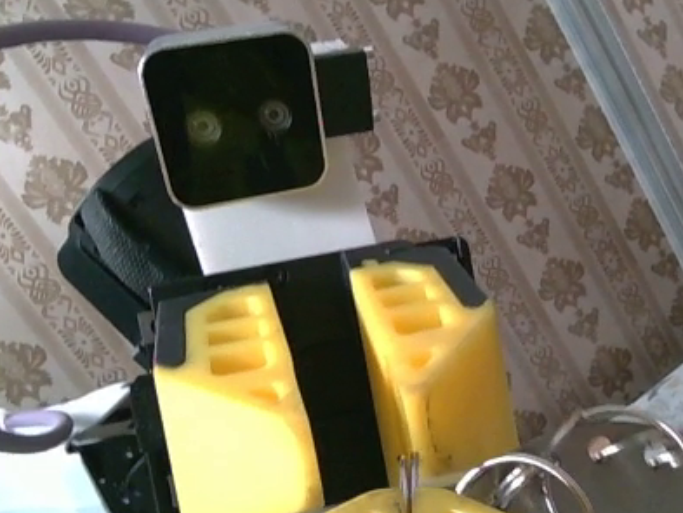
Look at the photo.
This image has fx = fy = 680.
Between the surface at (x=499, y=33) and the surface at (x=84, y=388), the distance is 614 mm.
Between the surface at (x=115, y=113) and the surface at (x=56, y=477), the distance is 505 mm.
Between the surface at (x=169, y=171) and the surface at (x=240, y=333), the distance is 58 mm.
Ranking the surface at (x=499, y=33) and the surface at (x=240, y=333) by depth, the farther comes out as the surface at (x=499, y=33).
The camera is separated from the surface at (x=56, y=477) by 296 mm.
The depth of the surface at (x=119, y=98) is 724 mm.
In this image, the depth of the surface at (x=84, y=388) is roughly 744 mm.
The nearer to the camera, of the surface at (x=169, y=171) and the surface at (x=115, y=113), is the surface at (x=169, y=171).
